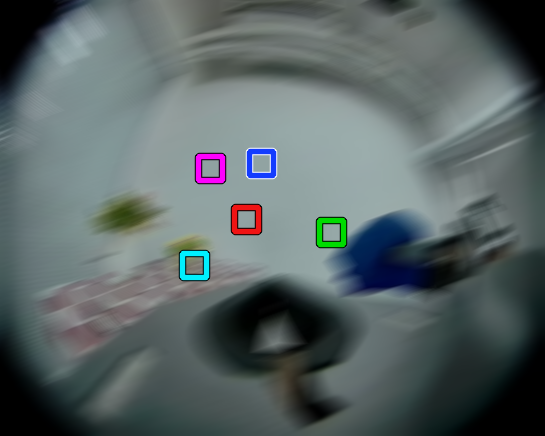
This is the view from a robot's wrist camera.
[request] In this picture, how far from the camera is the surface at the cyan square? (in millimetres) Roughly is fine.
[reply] 682 millimetres.
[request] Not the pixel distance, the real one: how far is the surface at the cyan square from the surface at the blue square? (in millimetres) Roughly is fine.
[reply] 805 millimetres.
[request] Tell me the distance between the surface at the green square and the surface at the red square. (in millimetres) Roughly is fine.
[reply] 596 millimetres.
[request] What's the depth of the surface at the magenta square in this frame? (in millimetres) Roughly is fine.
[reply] 860 millimetres.
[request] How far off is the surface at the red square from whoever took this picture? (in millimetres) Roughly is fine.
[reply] 838 millimetres.
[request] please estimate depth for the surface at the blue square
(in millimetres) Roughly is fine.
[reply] 878 millimetres.
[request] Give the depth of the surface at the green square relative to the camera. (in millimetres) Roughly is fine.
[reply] 853 millimetres.
